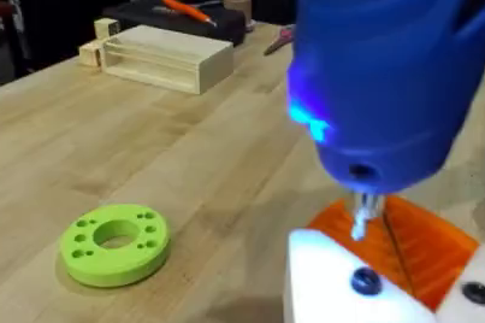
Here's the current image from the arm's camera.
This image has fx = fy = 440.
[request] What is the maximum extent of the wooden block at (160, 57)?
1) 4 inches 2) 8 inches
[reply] 2)
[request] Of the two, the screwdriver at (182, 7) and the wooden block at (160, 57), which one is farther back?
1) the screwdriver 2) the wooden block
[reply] 1)
